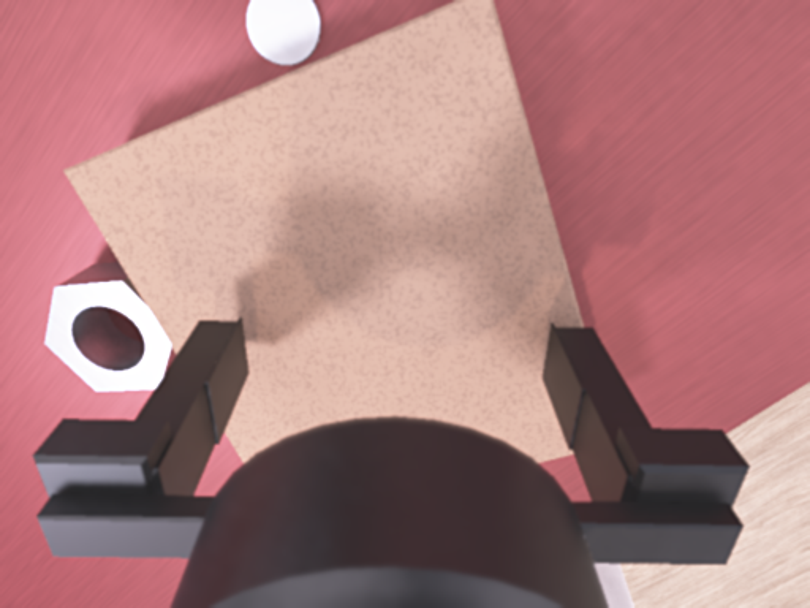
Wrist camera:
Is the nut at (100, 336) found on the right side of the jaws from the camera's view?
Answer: no
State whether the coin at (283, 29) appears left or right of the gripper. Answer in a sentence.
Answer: Compared with the jaws, the coin at (283, 29) is off to the left.
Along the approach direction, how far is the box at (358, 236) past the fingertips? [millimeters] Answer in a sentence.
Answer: For the fingertips to be even with the box at (358, 236), the arm must advance 9mm.
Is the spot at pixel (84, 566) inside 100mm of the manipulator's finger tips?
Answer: no
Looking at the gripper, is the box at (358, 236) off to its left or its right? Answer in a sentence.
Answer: For alignment with the box at (358, 236), the direction of travel is left.
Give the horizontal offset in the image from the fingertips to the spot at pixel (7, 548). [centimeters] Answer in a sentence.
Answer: The off-center distance of the spot at pixel (7, 548) from the gripper centerline is 18.1cm to the left.
